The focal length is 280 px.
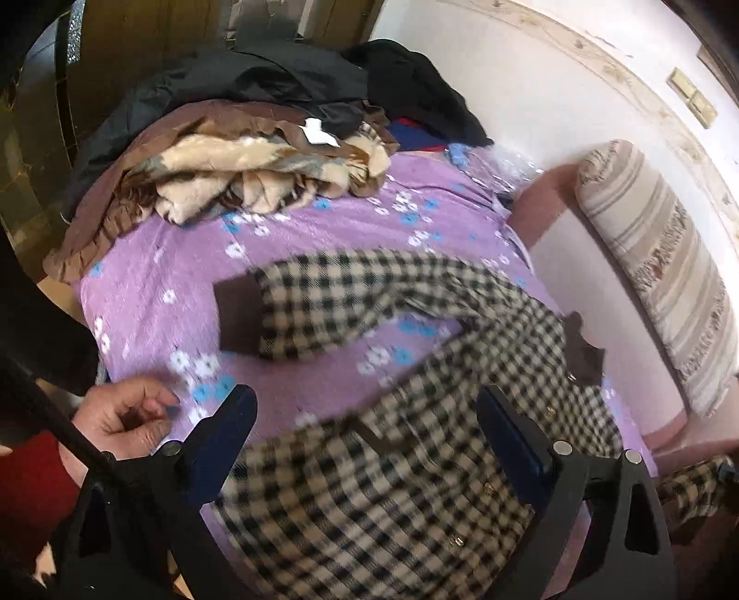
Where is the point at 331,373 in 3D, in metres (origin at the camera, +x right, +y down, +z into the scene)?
(-0.037, 0.069, 0.295)

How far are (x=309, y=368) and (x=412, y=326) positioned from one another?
145 mm

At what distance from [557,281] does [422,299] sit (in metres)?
0.407

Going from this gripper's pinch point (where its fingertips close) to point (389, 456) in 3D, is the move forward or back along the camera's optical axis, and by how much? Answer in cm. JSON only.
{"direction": "forward", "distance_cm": 12.1}

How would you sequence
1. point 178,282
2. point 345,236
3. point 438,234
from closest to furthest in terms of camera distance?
point 178,282 → point 345,236 → point 438,234

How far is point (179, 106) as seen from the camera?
0.804ft

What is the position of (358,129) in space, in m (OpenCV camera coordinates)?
(-0.014, -0.306, 0.417)

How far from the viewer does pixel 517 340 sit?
1.279 ft

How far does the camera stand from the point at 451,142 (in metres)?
0.631

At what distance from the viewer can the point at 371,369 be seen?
1.026 ft

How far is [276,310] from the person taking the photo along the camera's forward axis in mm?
281

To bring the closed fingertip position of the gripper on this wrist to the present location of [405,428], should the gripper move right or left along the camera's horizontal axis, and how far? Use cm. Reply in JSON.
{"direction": "right", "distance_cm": 4.0}

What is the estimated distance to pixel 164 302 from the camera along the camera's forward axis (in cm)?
26.7

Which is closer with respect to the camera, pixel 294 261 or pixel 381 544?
pixel 381 544

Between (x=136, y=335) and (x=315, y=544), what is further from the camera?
(x=136, y=335)

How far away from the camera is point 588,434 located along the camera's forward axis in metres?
0.350

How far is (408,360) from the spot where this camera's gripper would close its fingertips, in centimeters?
21.1

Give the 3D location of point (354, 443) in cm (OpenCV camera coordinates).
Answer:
(-1.1, 12.1, 23.4)

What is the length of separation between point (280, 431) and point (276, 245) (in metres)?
0.233

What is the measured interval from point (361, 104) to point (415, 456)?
0.508m

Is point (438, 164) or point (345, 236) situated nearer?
point (345, 236)

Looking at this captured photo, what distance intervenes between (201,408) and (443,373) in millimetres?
263

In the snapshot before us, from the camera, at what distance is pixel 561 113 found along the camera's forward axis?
0.528m

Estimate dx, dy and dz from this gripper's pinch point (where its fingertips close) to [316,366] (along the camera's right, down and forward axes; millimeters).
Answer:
(-53, 26, 162)

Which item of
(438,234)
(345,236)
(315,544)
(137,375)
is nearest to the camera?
(315,544)

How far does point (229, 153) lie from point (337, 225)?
19.6 cm

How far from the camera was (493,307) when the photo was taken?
16.13 inches
